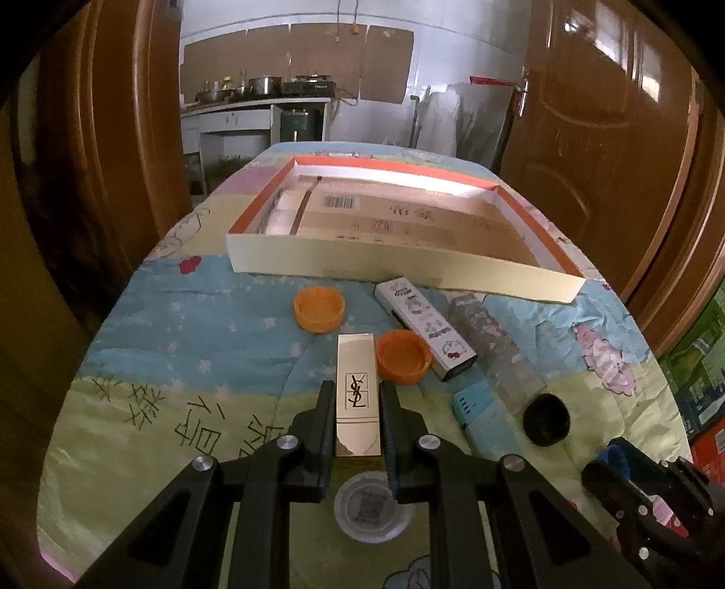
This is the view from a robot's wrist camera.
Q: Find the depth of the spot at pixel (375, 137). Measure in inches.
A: 70.2
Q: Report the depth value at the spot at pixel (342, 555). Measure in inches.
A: 3.2
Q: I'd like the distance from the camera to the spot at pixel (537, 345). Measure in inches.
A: 6.7
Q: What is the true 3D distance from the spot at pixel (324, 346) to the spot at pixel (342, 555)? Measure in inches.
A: 4.3
